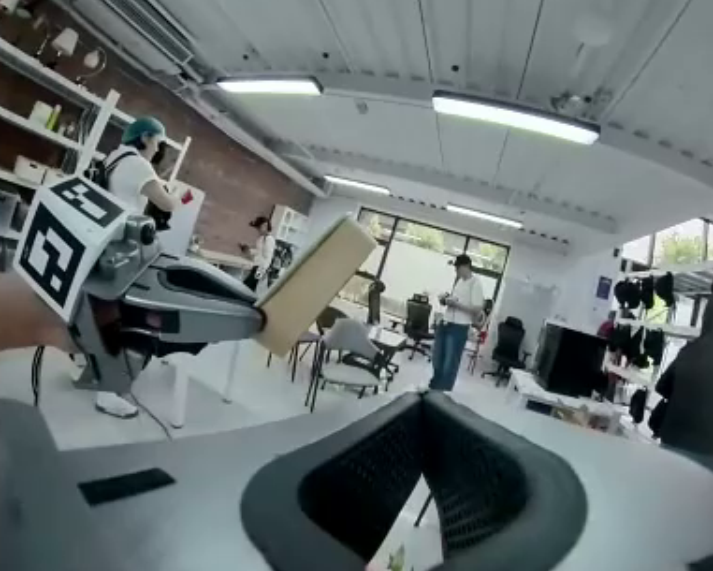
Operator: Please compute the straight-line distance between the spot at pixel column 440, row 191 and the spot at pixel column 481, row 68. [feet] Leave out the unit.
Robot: 8.7
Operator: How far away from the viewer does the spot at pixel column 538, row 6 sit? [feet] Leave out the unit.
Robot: 3.0
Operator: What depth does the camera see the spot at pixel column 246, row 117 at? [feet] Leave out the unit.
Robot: 13.1
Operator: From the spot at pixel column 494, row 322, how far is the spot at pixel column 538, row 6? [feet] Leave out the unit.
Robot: 15.2
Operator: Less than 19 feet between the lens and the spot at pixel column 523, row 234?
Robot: Yes
